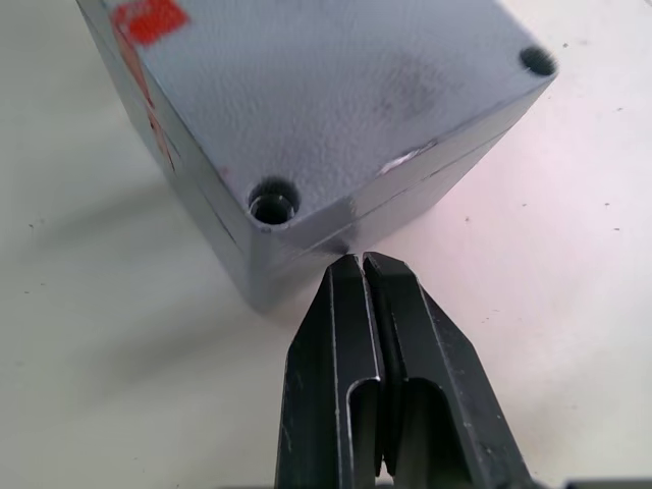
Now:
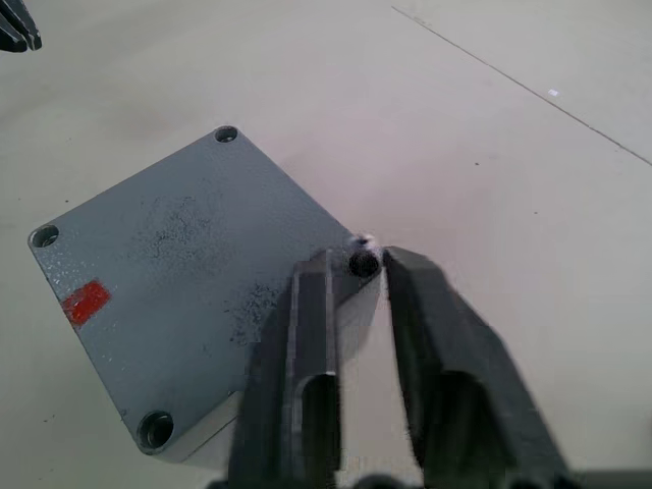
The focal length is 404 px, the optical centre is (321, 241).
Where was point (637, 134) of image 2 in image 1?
out of view
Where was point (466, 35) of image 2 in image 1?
out of view
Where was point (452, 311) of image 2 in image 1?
on the gripper
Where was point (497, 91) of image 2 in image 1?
out of view
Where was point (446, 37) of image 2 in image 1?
out of view
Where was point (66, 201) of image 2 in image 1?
out of view
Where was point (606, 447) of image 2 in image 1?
out of view
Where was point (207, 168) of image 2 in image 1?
out of view
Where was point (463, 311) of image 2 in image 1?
on the gripper
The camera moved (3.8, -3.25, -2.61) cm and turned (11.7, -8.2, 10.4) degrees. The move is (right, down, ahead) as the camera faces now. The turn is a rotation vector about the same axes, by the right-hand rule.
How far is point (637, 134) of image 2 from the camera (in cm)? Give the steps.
Same point in image 1: out of view, so can't triangulate
Estimated depth ≈ 20.6 cm
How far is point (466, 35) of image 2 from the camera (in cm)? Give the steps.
Same point in image 1: out of view, so can't triangulate
Estimated depth ≈ 26.7 cm
